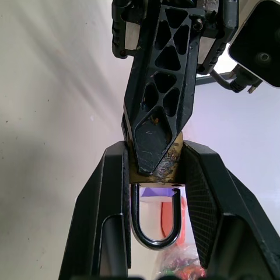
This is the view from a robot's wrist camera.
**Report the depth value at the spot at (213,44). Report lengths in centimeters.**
12.4 cm

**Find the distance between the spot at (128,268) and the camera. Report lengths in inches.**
2.8 in

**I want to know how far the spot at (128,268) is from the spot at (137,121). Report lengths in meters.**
0.049 m

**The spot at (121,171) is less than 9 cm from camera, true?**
Yep

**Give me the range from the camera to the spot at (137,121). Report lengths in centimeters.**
8.7 cm

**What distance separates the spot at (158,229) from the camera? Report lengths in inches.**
18.8 in

